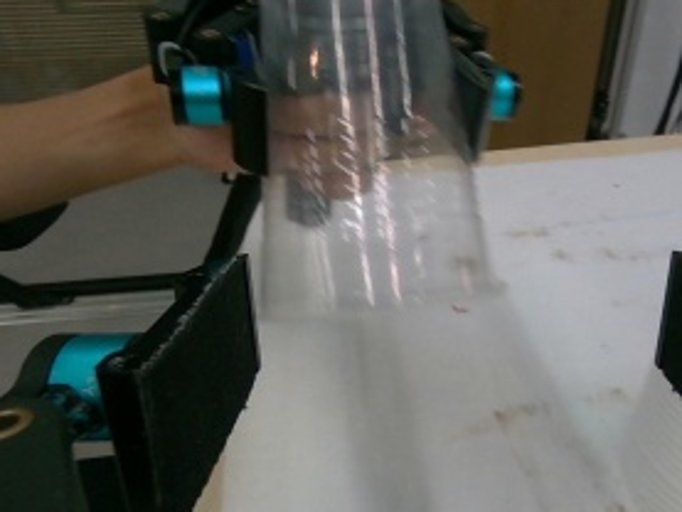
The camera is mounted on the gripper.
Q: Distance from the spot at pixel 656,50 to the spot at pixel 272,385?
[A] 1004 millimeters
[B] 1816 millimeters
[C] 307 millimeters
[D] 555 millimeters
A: [B]
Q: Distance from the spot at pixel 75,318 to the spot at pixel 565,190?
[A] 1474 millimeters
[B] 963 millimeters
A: [A]
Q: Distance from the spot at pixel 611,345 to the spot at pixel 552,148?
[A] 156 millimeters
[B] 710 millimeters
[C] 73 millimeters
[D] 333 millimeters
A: [D]
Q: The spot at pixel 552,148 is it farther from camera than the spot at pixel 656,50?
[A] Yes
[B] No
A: [B]
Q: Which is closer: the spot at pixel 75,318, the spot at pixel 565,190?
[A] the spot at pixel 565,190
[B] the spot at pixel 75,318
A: [A]
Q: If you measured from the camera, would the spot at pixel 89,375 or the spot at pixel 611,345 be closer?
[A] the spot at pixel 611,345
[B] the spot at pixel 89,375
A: [B]
